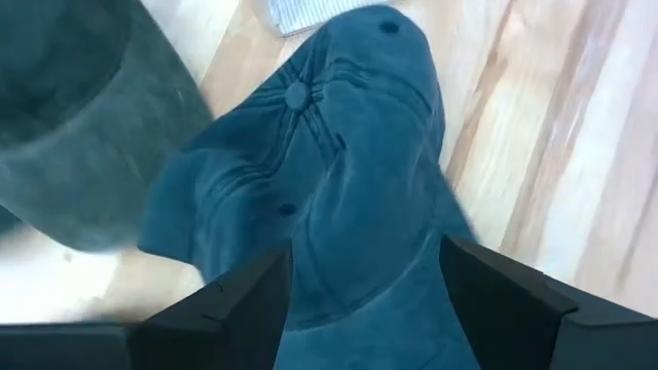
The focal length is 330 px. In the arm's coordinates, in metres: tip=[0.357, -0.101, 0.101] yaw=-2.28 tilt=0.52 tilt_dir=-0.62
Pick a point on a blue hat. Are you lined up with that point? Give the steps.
Blue hat: pixel (309, 169)
Spot straight below the gripper: (359, 245)
Offset right in the picture ~ -0.028 m
Offset up in the picture ~ 0.046 m
Picture right, in the arm's axes = (cos(yaw), sin(yaw)) = (cos(-2.28), sin(-2.28)) = (-0.651, -0.759)
Picture up, in the arm's axes = (-sin(yaw), cos(yaw)) = (0.759, -0.651)
Move = offset right * picture right + offset up * picture up = -0.028 * (-0.651, -0.759) + 0.046 * (0.759, -0.651) = (0.053, -0.009) m
Goal = tip + move = (0.357, -0.101) + (0.053, -0.009) = (0.410, -0.110) m
Distance to move = sqrt(0.053**2 + (-0.009)**2) = 0.054 m
Lined up (within 0.02 m)? 0.054 >= 0.02, so no
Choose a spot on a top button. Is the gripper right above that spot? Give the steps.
Top button: pixel (298, 93)
Spot straight below the gripper: (359, 245)
Offset right in the picture ~ -0.033 m
Offset up in the picture ~ 0.091 m
Picture right, in the arm's axes = (cos(yaw), sin(yaw)) = (cos(-2.28), sin(-2.28)) = (-0.651, -0.759)
Picture up, in the arm's axes = (-sin(yaw), cos(yaw)) = (0.759, -0.651)
Move = offset right * picture right + offset up * picture up = -0.033 * (-0.651, -0.759) + 0.091 * (0.759, -0.651) = (0.091, -0.034) m
Goal = tip + move = (0.357, -0.101) + (0.091, -0.034) = (0.448, -0.135) m
Distance to move = sqrt(0.091**2 + (-0.034)**2) = 0.097 m
Lined up (within 0.02 m)? 0.097 >= 0.02, so no
